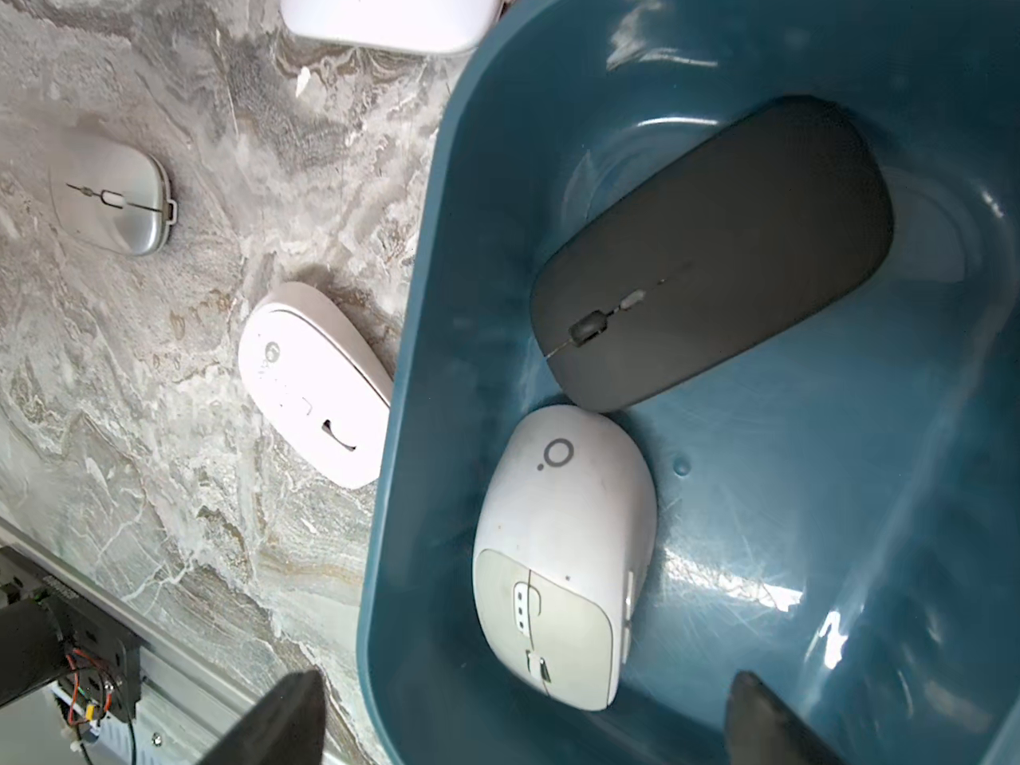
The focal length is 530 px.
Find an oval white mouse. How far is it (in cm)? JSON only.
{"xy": [313, 372], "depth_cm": 23.9}
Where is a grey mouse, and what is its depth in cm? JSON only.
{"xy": [116, 210], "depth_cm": 32.0}
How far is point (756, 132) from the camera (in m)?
0.15
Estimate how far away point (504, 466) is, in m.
0.20
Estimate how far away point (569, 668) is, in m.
0.19
